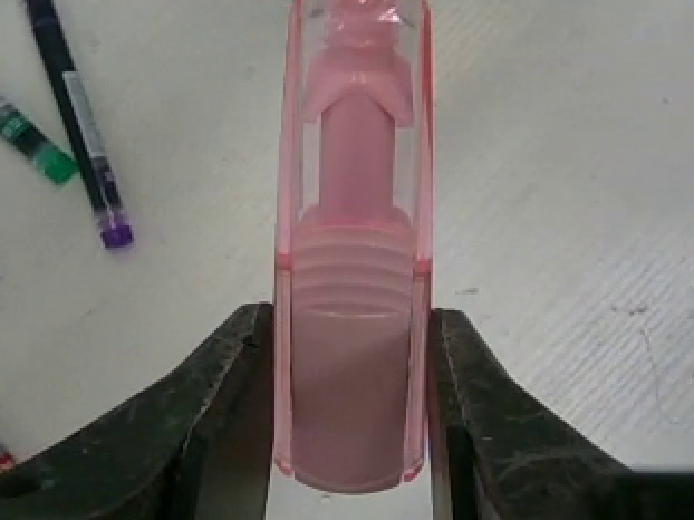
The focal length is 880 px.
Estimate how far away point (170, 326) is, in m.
0.280
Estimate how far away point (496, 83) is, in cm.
30.2
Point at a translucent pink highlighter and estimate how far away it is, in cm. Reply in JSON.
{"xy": [353, 168], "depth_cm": 12.9}
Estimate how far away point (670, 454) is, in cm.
28.9
